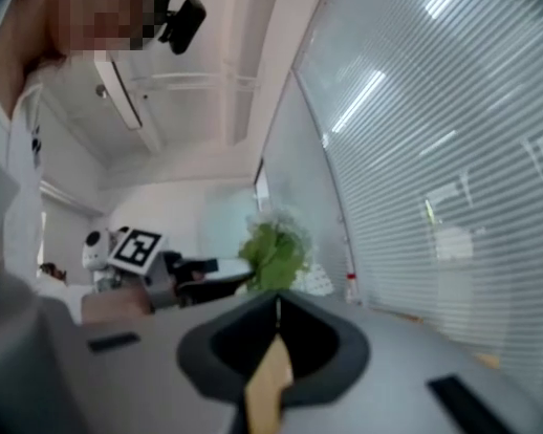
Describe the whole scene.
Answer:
A wide-angle view from a gripper shows a bright white room, with a bunch of green leaves and pale blooms near the middle. To the left are a device bearing a black-and-white square marker and part of a person whose face is pixelated, and to the right is a ribbed, reflective panel. At the bottom are the gripper's dark parts, with a tan, pointed object between them.
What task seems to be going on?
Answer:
It seems to involve handling or arranging flowers with a gripper, though the exact task isn't clear.
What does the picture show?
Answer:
It shows a gripper's fisheye view of a white room with a leafy bouquet, a marker-bearing device and a ribbed panel.
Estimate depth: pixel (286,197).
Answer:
1.29 metres or so.
